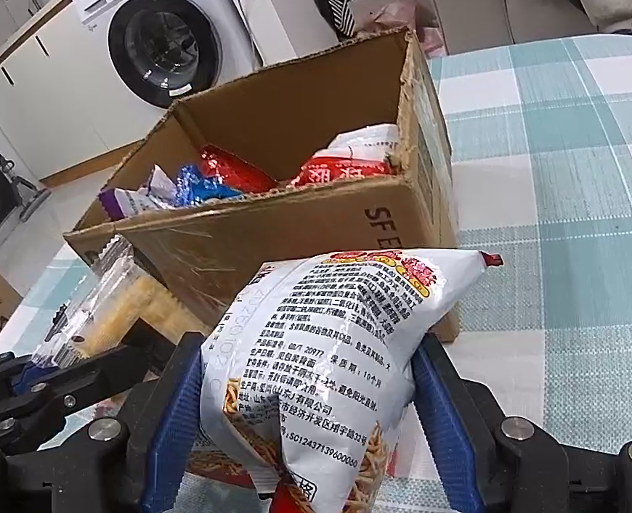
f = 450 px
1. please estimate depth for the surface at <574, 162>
11.1 inches
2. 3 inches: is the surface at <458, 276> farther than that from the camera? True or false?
true
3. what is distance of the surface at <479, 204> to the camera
11.5 inches
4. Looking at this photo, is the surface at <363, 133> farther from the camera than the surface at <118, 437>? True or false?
true
